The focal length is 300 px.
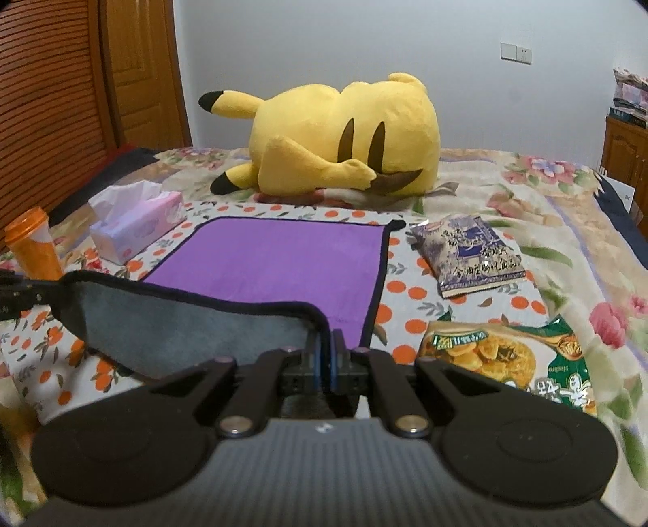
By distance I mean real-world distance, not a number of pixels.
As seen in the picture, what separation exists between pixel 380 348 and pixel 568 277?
299 millimetres

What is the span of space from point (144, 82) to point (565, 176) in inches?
80.35

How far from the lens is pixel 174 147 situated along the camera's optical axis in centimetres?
167.7

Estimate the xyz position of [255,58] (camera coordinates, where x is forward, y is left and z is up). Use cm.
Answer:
(140.1, 40.7, 119.9)

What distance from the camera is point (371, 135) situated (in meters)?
0.48

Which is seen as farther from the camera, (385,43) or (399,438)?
(385,43)

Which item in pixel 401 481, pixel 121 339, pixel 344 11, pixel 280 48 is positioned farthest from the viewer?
pixel 280 48

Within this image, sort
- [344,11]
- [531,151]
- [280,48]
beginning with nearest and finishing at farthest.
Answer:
[344,11] < [531,151] < [280,48]

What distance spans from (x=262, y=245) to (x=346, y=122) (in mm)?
281

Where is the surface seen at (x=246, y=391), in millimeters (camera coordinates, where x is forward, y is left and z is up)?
(69, 20, -32)

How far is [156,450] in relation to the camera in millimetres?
42

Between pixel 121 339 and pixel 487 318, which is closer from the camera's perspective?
pixel 121 339

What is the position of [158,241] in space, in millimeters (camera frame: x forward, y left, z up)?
(441, 277, 42)

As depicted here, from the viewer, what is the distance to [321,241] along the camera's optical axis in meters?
0.39

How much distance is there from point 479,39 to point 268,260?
1520mm

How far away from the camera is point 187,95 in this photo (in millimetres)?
1639

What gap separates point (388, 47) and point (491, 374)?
1.57 m

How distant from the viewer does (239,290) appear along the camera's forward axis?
31.7cm

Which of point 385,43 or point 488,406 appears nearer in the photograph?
point 488,406

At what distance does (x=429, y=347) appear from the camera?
0.19m

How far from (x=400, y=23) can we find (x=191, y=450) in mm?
1671

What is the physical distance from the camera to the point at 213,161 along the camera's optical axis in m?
0.86

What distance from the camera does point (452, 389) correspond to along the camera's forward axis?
0.220 ft
